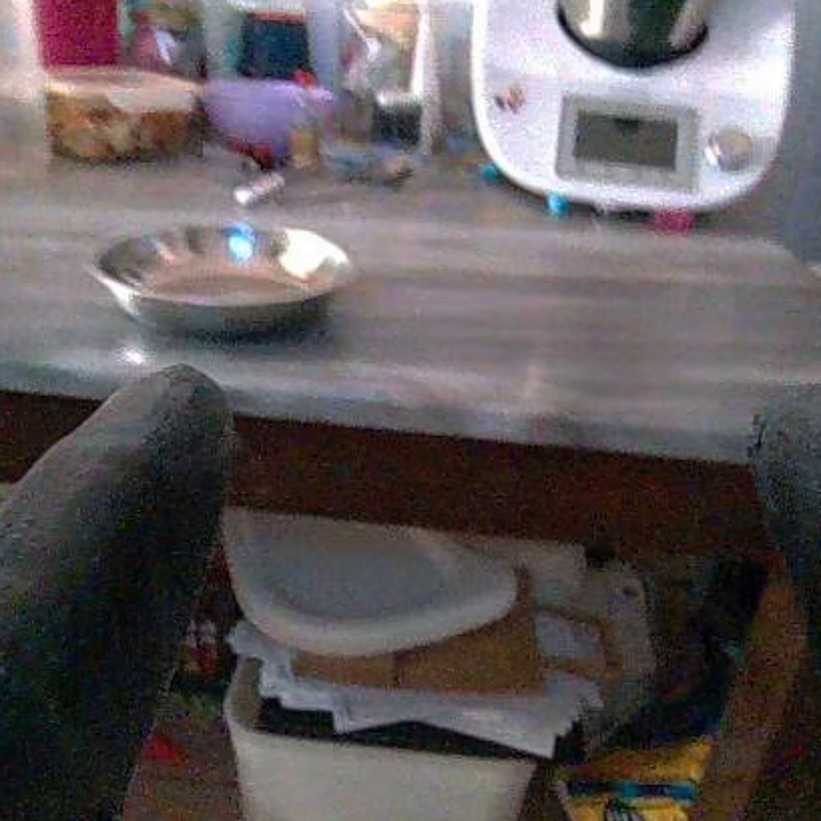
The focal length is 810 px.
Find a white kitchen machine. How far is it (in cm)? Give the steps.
Position in the image: (637, 17)
Endpoints: (472, 54), (791, 54)
Size in the image = 791 - 472 = 319 px
Actual size ≈ 28.4 cm
Distance from the camera = focal length · actual size / size in the image = 810 · 28.4 / 319 = 72.1 cm
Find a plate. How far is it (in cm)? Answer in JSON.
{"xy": [217, 280], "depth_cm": 47.9}
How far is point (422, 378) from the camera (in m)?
0.39
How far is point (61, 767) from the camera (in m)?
0.06
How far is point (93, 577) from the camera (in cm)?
6.5
